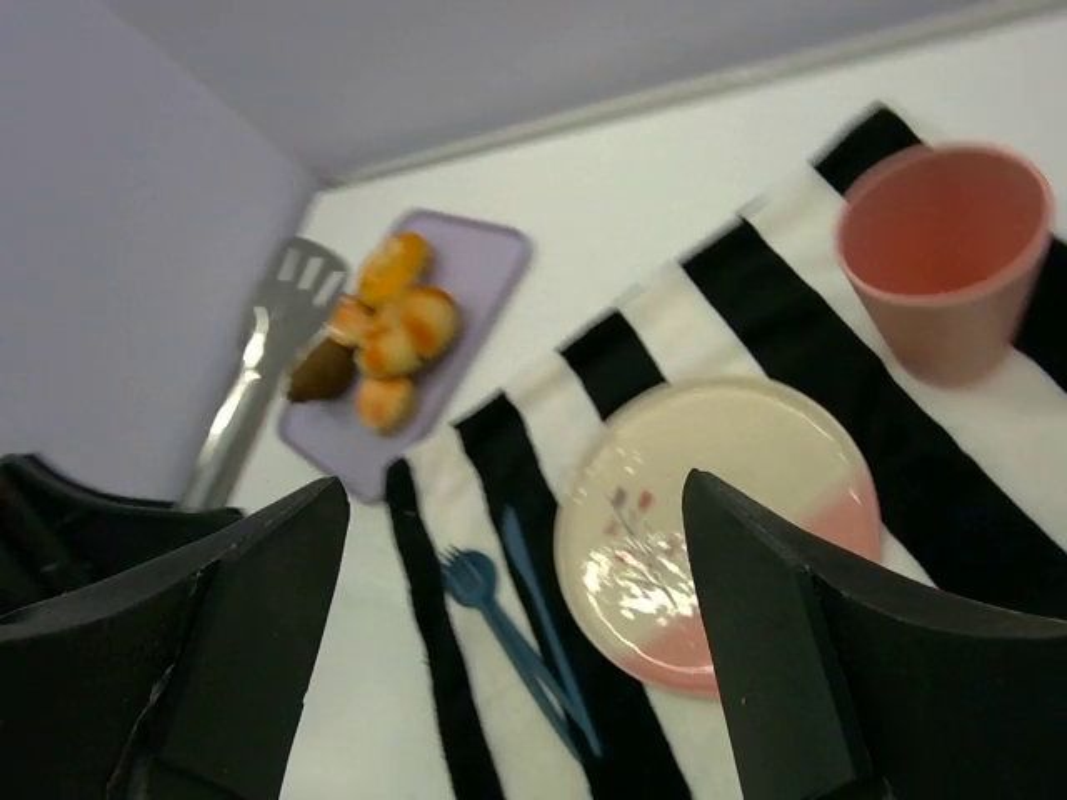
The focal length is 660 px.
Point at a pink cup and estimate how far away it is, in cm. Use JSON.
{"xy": [944, 252], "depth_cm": 35.4}
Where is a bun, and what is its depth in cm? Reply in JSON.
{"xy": [427, 315], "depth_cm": 60.5}
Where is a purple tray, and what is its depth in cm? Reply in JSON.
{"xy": [487, 252], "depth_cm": 66.9}
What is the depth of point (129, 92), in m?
0.75
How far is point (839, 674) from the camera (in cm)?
7.3
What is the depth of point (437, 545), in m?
0.54
